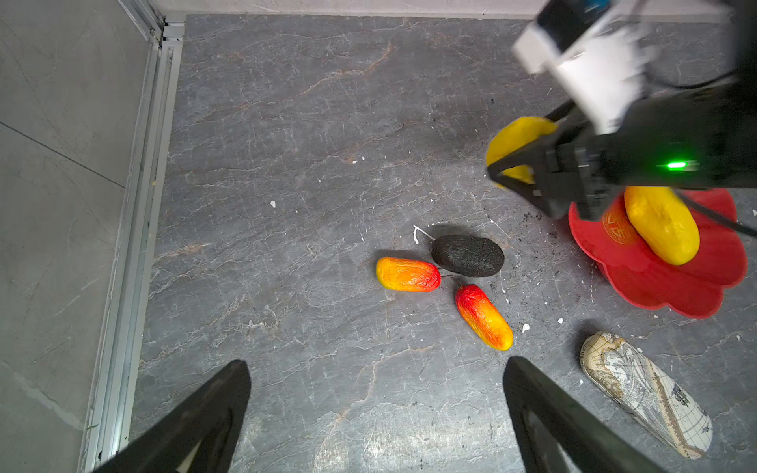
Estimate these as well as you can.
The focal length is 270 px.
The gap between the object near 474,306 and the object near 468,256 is 1 cm.
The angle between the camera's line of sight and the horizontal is 76 degrees.
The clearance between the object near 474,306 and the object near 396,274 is 3 cm.
